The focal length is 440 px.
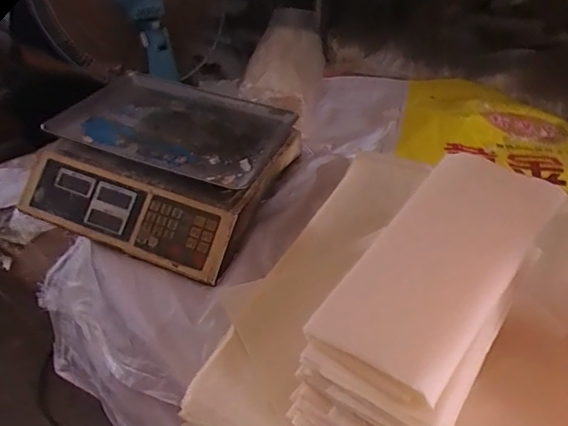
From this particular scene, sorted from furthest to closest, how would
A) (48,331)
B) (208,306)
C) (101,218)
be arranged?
(48,331)
(101,218)
(208,306)

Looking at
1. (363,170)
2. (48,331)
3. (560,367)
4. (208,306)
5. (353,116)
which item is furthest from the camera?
(48,331)

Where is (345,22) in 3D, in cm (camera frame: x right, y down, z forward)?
(17.2, -53.1, 121.6)

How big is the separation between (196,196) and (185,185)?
21mm

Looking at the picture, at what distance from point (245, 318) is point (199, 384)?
3.63 inches

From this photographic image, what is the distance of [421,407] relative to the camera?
0.28 m

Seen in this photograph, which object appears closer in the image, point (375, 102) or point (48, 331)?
point (375, 102)

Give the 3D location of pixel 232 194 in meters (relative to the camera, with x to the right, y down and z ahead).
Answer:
(-0.071, -0.026, 0.606)

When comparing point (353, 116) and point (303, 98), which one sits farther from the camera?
point (353, 116)

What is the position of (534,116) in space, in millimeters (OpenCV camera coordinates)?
(488, -188, 849)

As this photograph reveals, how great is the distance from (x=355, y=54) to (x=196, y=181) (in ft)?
2.27

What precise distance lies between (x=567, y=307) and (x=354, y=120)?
1.799 feet

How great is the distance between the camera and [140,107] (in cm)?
75.5

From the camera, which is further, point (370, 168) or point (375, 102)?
point (375, 102)

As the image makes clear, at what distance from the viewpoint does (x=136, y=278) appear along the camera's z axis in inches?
23.11

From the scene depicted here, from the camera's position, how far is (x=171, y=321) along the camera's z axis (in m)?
0.55

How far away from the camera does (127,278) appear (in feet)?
1.93

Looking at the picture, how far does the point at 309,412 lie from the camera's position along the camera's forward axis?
373 mm

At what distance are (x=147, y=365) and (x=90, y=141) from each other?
342 millimetres

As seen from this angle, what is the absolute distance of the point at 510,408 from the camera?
0.40 metres

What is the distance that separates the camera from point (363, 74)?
1081 mm

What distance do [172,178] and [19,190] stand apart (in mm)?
533

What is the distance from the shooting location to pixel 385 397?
0.30 metres
